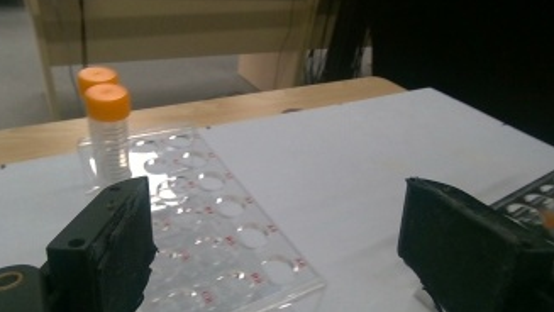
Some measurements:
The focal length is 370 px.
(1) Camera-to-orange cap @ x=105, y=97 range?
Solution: 0.175 meters.
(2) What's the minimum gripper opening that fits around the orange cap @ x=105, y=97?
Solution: 0.021 meters.
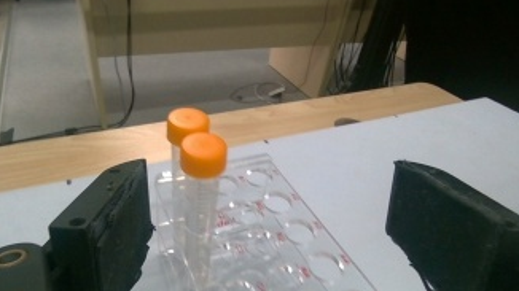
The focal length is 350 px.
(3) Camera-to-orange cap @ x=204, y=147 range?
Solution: 0.152 meters.
